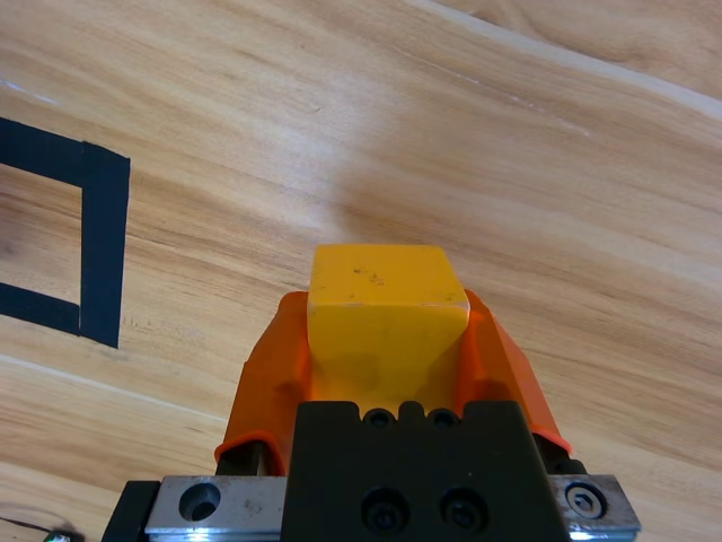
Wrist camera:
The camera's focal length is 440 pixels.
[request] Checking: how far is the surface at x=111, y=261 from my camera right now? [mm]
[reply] 203mm.
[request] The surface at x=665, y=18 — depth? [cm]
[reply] 14.4cm.
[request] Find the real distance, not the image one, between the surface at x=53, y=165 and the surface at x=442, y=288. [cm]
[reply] 17.2cm.
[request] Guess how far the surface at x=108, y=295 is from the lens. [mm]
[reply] 212mm.
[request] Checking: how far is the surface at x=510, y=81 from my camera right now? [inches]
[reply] 6.1in.
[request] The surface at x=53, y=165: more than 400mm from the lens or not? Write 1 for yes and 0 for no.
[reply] 0
